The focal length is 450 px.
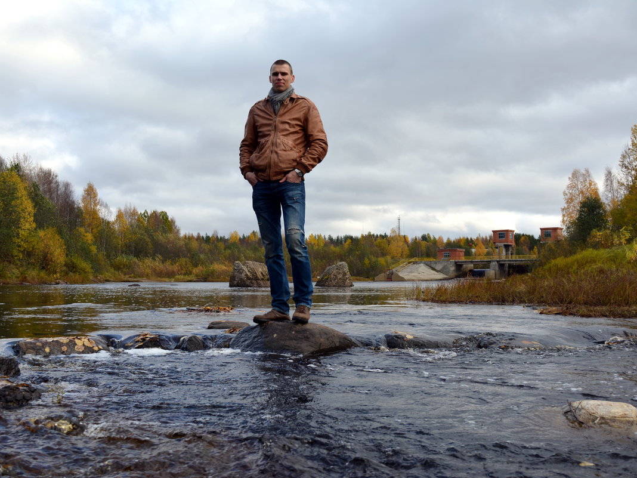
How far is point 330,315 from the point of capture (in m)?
9.84

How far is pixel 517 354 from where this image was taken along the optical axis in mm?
5064

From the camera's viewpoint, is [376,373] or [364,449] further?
[376,373]

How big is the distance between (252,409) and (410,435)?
0.98 meters

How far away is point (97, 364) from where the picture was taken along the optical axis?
4280 mm

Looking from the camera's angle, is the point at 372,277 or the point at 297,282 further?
the point at 372,277

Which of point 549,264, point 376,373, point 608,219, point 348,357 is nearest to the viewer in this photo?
point 376,373

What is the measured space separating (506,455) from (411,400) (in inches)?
39.1

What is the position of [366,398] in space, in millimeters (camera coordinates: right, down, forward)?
(327, 1088, 3085)

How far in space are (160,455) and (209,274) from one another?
56.3m

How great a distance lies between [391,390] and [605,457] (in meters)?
1.48

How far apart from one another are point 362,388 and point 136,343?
332cm

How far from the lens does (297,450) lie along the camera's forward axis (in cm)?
211

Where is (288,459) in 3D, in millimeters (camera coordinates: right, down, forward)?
(-132, 985, 2010)

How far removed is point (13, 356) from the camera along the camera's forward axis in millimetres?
4268

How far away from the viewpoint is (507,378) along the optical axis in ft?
12.3

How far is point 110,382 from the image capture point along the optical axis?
11.5ft

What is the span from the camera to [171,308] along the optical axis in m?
12.0

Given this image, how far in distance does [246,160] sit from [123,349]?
2688mm

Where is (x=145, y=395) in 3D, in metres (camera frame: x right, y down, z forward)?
(-1.20, 1.08, 3.08)

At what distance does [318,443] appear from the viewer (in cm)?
221

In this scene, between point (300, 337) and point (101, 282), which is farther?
point (101, 282)

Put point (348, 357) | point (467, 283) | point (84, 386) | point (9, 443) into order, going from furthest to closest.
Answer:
point (467, 283) → point (348, 357) → point (84, 386) → point (9, 443)
